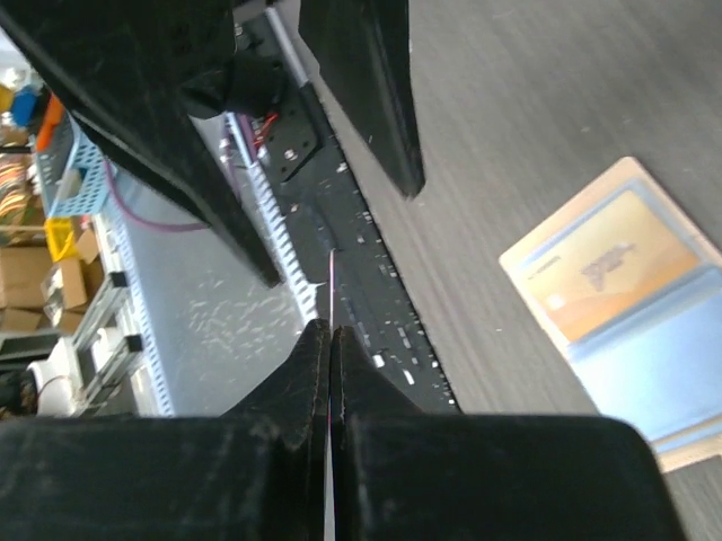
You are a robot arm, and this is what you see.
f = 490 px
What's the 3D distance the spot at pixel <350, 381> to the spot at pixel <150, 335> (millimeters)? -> 740 mm.
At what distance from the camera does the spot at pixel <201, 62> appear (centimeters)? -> 16 cm.
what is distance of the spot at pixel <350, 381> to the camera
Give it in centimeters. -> 9 cm.
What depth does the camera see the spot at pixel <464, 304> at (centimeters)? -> 37 cm.
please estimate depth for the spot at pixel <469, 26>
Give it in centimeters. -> 36 cm.
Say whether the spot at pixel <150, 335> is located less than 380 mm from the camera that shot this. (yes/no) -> No.
